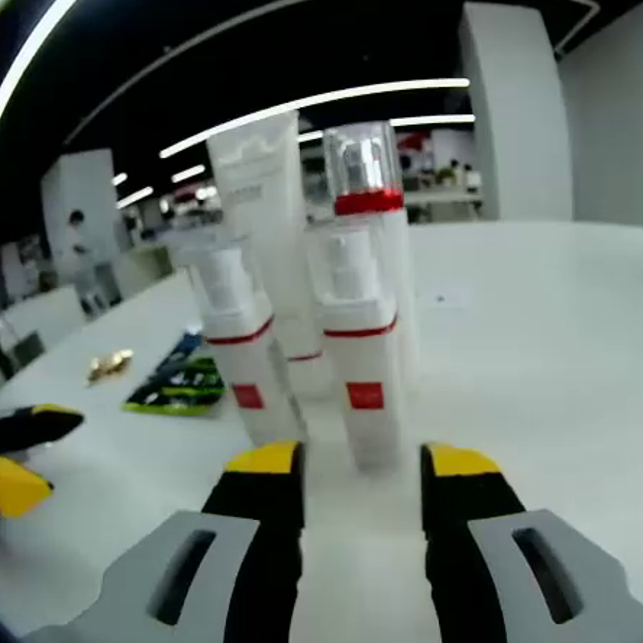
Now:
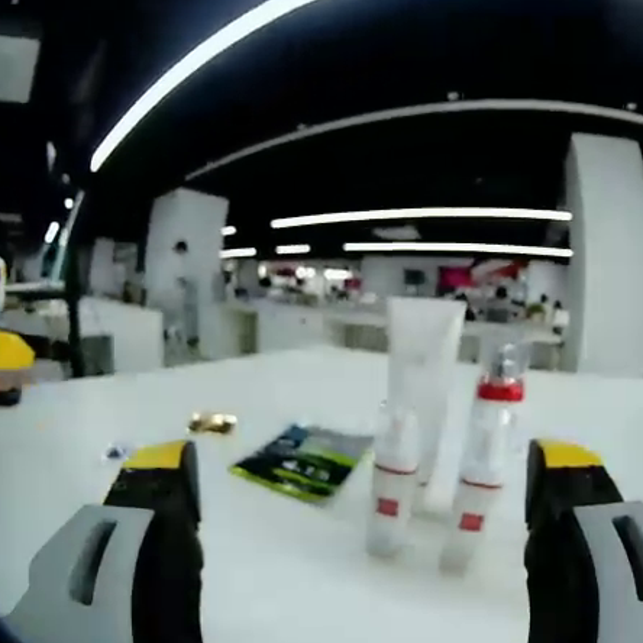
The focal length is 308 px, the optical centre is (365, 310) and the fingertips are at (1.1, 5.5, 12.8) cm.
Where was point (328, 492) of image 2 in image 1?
[216, 397]
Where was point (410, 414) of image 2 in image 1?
[229, 250]
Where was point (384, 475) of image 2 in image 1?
[226, 351]
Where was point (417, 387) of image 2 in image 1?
[257, 227]
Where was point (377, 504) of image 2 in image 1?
[235, 395]
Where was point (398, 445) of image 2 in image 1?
[227, 300]
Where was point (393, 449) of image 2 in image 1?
[222, 309]
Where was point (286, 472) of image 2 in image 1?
[173, 389]
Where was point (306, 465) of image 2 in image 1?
[194, 374]
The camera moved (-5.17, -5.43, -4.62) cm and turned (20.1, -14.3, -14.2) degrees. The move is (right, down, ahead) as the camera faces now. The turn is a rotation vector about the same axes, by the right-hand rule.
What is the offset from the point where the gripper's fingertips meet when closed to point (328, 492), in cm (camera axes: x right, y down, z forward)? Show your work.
Match in image 1: (216, 397)
Lens distortion: too large to triangulate
Estimated depth ≈ 26.0 cm
Right of the camera ≈ -3.6 cm
Down from the camera ≈ 17.6 cm
From the fingertips = (right, down, depth) − fingertips = (-3.6, 17.6, 26.0) − (1.1, 5.5, 12.8) = (-4.7, 12.1, 13.2) cm
Between the fingers? no
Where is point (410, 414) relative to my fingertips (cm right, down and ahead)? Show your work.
Match in image 1: (229, 250)
Lens distortion: too large to triangulate
Estimated depth ≈ 18.0 cm
Right of the camera ≈ 2.8 cm
Down from the camera ≈ 6.4 cm
From the fingertips = (right, down, depth) − fingertips = (2.8, 6.4, 18.0) − (1.1, 5.5, 12.8) = (1.7, 0.9, 5.2) cm
Between the fingers? no
